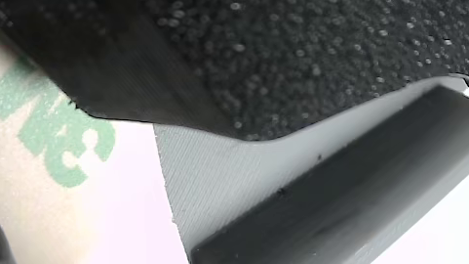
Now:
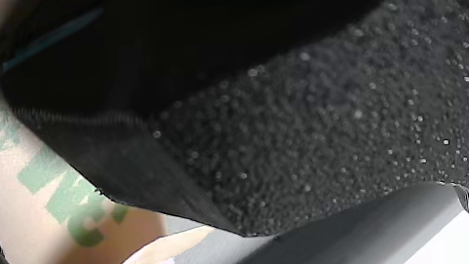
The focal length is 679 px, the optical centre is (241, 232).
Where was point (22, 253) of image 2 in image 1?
out of view
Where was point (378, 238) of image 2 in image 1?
[393, 188]
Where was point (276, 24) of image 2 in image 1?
out of view
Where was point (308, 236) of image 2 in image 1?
[316, 187]
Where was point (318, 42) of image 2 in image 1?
out of view
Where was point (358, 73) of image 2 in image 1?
out of view
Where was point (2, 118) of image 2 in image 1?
out of view
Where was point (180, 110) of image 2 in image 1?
out of view
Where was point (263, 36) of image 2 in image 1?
out of view
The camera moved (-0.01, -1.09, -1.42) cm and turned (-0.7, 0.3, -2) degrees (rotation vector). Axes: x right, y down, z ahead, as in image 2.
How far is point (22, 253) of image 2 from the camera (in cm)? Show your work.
Match in image 1: out of view, so can't triangulate
Estimated depth ~ 9.8 cm
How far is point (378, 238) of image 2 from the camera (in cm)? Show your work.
Match in image 1: (393, 188)
Lens distortion: small
Without the rotation = (393, 188) rotated by (0.7, -0.3, 2) degrees = (391, 185)
Disparity in y = 185 - 238 = -53 px
Pixels from centre = 185 - 232 = -47 px
Depth = (focal length * move down - pixels from centre * move ahead) / disparity = (679 * (-1.09) - (-47) * (-1.42)) / (-53) = (-740.11 - 66.74) / (-53) = -806.85 / (-53) = 15.2 cm
